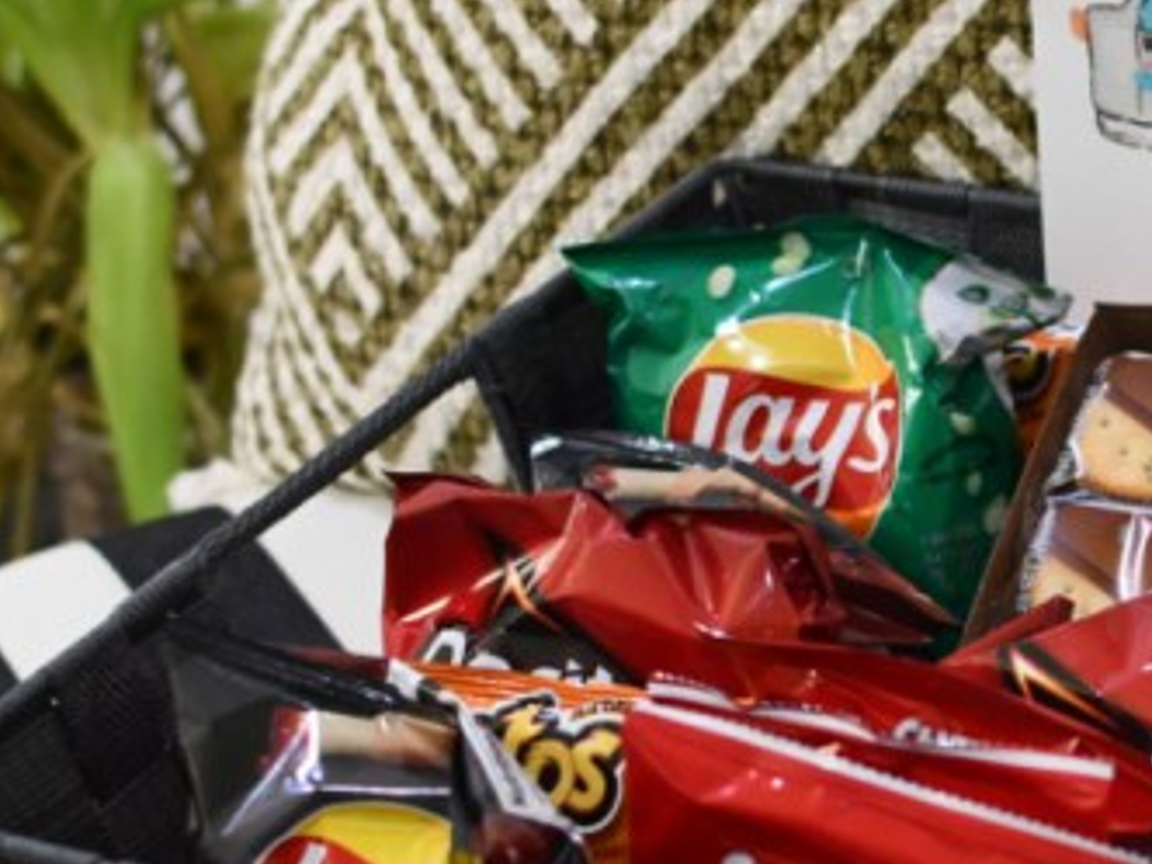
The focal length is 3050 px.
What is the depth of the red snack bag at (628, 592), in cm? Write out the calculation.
Endpoints: (384, 567), (943, 620)
Real size ≈ 15.4 cm
Size in the image = √((943 − 384)² + (620 − 567)²) = 562 px
Depth = focal length × real size / size in the image = 3050 × 15.4 / 562 = 83.6 cm
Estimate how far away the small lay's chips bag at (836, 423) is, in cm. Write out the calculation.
Endpoints: (571, 275), (1026, 439)
Real size ≈ 14.6 cm
Size in the image = √((1026 − 571)² + (439 − 275)²) = 484 px
Depth = focal length × real size / size in the image = 3050 × 14.6 / 484 = 92.0 cm
